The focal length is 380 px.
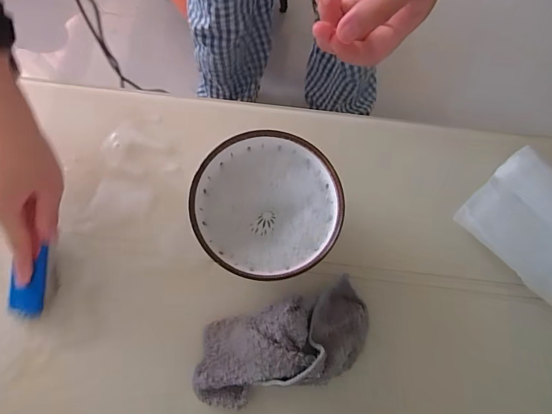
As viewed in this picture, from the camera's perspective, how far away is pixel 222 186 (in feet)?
1.143

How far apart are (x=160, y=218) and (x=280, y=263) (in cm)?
13.7

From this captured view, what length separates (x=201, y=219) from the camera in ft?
1.090

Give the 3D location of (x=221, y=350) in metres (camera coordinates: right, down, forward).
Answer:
(-0.049, 0.129, 0.342)

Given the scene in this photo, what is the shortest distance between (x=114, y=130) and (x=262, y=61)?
0.408 m

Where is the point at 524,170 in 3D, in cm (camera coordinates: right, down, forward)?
(24.9, -3.7, 39.1)

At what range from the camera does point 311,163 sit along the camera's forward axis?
13.72 inches

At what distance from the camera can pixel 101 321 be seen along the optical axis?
14.09 inches

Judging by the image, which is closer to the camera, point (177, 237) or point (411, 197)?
point (177, 237)

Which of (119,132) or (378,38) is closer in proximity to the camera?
(378,38)

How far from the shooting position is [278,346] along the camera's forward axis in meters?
0.310

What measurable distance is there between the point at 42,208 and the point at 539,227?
1.500 feet

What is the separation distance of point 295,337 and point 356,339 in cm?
6.1

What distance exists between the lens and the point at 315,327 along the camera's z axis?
331 mm

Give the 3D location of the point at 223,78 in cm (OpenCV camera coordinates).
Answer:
(-9.9, -24.2, 72.0)

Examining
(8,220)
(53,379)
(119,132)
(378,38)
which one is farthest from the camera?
(119,132)

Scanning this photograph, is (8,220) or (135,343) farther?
(135,343)

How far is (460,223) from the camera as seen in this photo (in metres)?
0.393

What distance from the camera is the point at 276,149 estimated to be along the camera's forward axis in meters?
0.350

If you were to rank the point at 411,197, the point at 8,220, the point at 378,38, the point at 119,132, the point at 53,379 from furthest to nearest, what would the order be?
the point at 411,197
the point at 119,132
the point at 53,379
the point at 8,220
the point at 378,38

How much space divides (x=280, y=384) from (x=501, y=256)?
245 mm

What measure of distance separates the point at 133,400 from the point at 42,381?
0.278 feet

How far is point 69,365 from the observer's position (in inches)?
13.72
